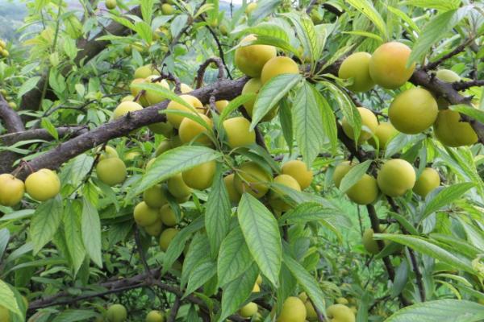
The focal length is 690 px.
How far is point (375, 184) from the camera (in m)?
0.86
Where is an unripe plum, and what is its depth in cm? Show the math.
Location: (413, 111)
Edge pixels: (390, 121), (435, 100)
Size in the image = sqrt((435 - 390)**2 + (121 - 100)**2) = 50 px
Physical size ~ 4.7 cm
Depth = focal length * physical size / size in the image = 690 * 4.7 / 50 = 64.9 cm
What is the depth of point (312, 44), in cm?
65.5
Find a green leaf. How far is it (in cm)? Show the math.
Location: (428, 249)
Edge pixels: (375, 233), (475, 272)
Size in the image = sqrt((475 - 375)**2 + (272 - 233)**2) = 107 px
Physical size ~ 8.9 cm
Depth = focal length * physical size / size in the image = 690 * 8.9 / 107 = 57.4 cm
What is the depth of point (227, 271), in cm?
61.8
